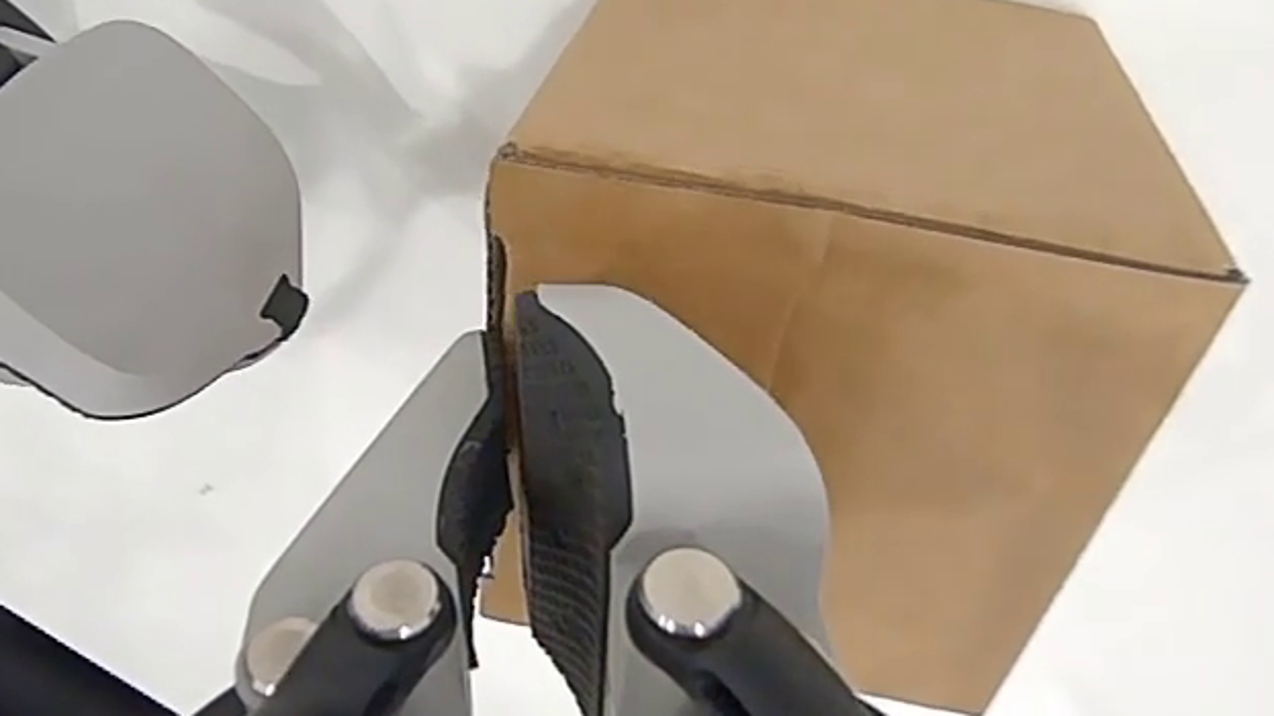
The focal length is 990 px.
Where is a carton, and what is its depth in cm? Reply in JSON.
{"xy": [970, 377], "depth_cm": 12.2}
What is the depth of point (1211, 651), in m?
0.23
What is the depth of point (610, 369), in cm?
10.7
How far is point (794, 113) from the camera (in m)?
0.13
